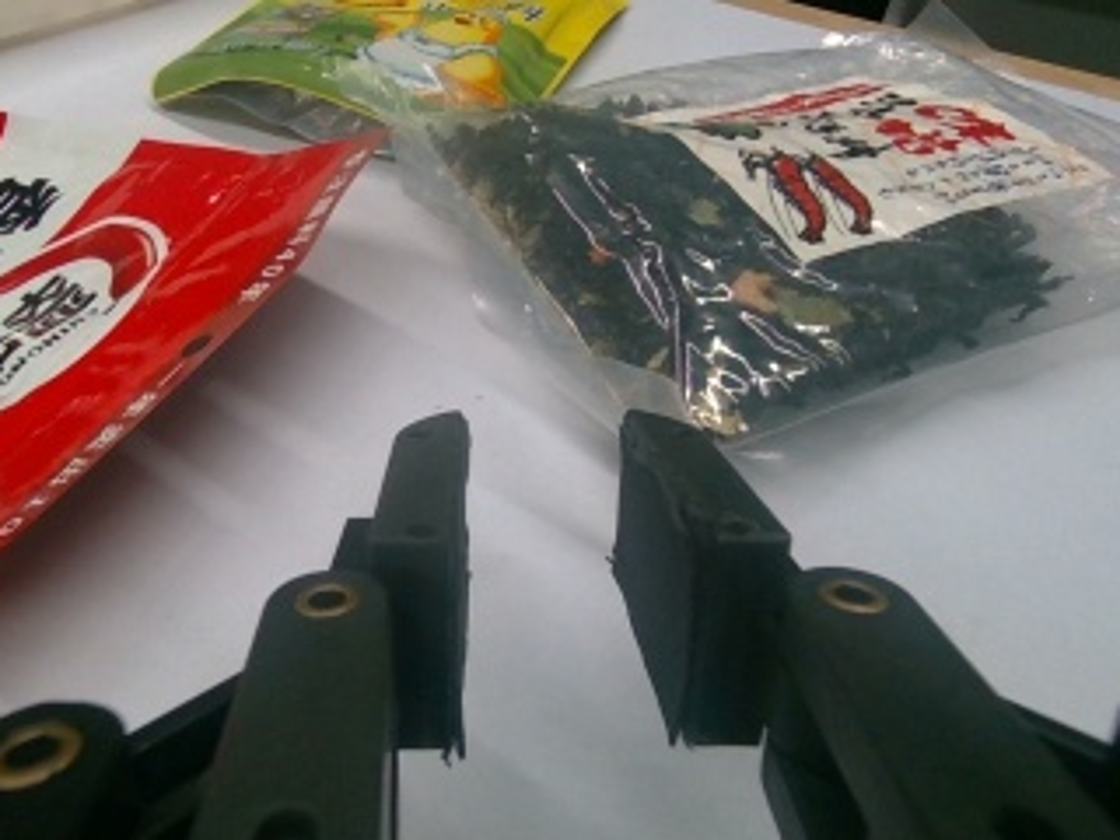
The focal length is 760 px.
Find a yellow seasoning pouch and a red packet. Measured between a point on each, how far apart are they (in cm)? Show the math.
Yellow seasoning pouch: pixel (460, 54), depth ≈ 29.0 cm
Red packet: pixel (1, 267), depth ≈ 22.3 cm
Difference across the image ≈ 16.5 cm
Depth difference = 29.0 - 22.3 = 6.7 cm
Straight-line distance = √(difference across the image² + depth difference²) = √(16.5² + 6.7²) = 17.8 cm
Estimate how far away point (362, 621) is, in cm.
6.8
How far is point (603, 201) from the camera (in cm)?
20.5
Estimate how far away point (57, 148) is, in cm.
25.9
